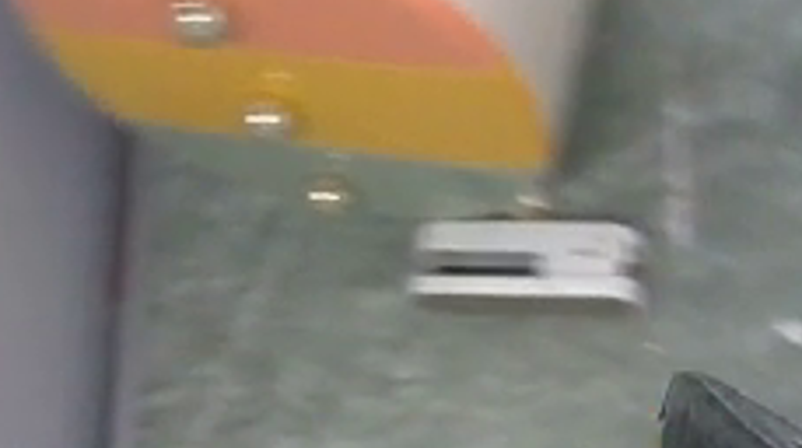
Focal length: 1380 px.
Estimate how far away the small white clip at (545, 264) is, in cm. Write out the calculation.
True size ≈ 10.5 cm
Edge pixels: (415, 262), (639, 266)
Size in the image = √((639 − 415)² + (266 − 262)²) = 224 px
Depth = focal length × true size / size in the image = 1380 × 10.5 / 224 = 64.7 cm
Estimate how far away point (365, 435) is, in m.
0.656
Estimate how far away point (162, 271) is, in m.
0.734
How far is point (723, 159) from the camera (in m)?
0.652
